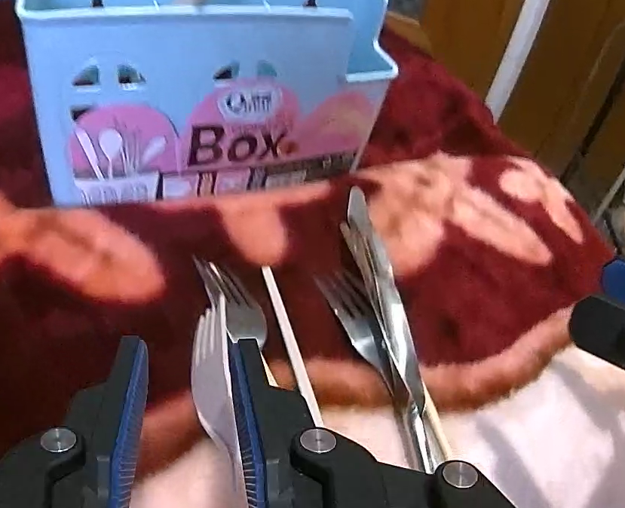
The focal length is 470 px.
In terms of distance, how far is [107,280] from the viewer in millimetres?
187

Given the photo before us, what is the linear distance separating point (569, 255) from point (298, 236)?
0.197 metres

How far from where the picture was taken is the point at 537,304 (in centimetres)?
25.1

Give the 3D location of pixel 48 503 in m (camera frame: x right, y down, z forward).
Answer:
(-0.040, 0.042, 0.060)

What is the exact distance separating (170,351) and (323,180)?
15.0 cm

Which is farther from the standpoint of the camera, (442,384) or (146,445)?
(442,384)

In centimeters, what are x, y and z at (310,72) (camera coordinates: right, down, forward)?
(0.2, -8.5, 20.9)

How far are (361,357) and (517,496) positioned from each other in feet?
0.328

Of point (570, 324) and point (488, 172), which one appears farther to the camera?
point (488, 172)

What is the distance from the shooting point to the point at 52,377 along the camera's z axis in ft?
0.503

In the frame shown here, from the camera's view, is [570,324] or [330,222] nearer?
[570,324]

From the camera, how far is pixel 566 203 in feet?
1.094

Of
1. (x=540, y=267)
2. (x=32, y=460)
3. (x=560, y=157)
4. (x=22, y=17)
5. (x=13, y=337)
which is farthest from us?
(x=560, y=157)

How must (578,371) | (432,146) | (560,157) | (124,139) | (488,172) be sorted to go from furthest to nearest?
(560,157), (432,146), (488,172), (578,371), (124,139)

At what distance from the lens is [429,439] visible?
18.1 centimetres

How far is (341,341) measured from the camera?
0.660 ft

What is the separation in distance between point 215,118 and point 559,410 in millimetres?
225

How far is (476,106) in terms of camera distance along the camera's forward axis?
0.388 metres

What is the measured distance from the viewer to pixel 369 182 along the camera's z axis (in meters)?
0.280

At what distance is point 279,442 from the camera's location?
0.084 m

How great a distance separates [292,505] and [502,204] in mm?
278

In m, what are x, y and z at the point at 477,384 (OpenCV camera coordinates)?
(0.081, 0.060, 0.206)

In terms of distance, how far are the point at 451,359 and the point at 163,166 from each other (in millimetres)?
167
